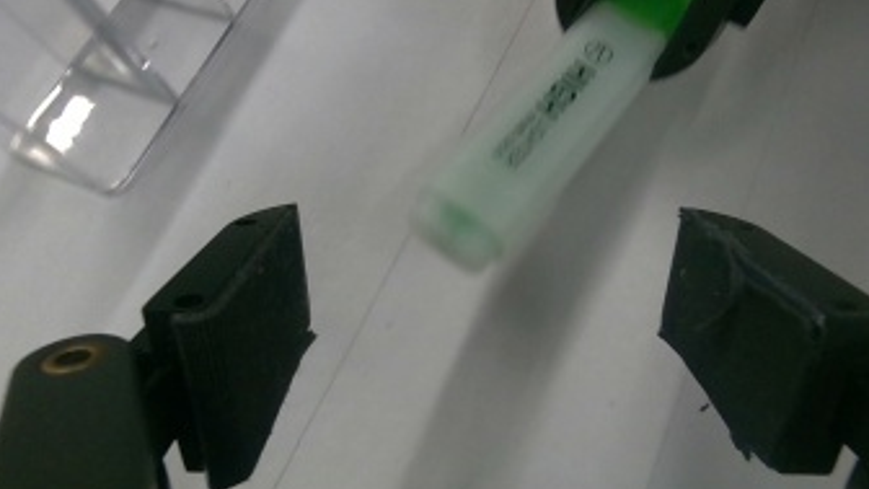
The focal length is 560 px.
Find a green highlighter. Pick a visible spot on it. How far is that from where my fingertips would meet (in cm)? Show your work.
Where the fingertips would meet: pixel (475, 273), depth ≈ 10.8 cm
Green highlighter: pixel (490, 197), depth ≈ 12.2 cm
Ahead = object depth - fingertip depth = 12.2 - 10.8 = 1.4 cm
Right of the fingertips ≈ 0.4 cm
Down from the fingertips ≈ -1.7 cm
Total distance = √(ahead² + right² + down²) = √(1.4² + 0.4² + (-1.7)²) = 2.2 cm
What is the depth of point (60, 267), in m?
0.19
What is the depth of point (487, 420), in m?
0.16
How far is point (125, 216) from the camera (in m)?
0.20
